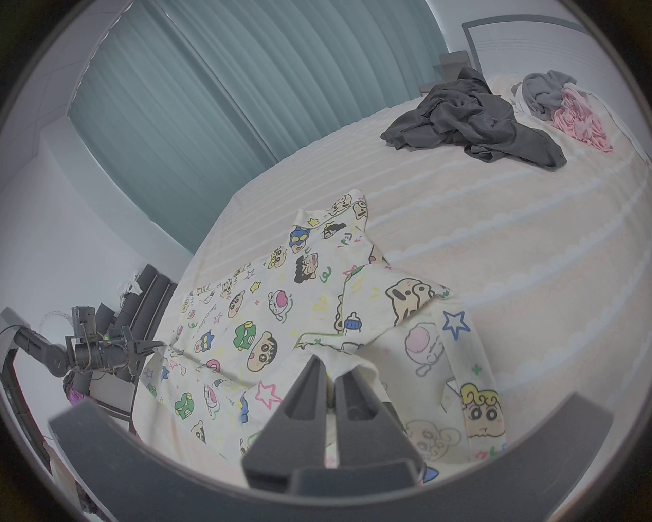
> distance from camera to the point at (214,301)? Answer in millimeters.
It's roughly 351 mm from the lens.
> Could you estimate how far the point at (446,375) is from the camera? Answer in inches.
4.1 in.
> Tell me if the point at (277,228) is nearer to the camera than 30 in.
Yes
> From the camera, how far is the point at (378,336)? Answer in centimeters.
Somewhere near 14.4 cm.
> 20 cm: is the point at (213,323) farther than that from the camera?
Yes
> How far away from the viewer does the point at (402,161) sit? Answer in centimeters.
33.8 cm.
